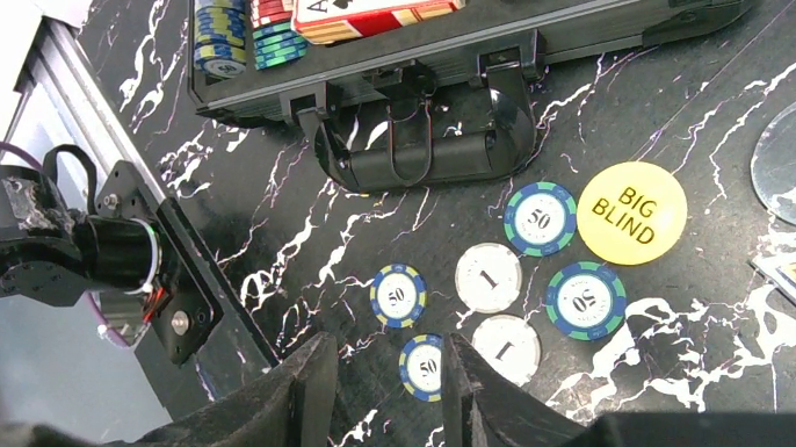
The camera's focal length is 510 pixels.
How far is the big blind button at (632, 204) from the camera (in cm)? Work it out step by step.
Physical span ≈ 5.1 cm
Edges: (632, 161), (632, 265)
Span in the image = 265 − 161 = 104 px
Distance from the camera = focal length × physical span ÷ span in the image = 510 × 5.1 ÷ 104 = 25.0 cm
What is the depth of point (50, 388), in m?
0.540
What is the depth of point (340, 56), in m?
0.276
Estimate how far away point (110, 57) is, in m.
0.487
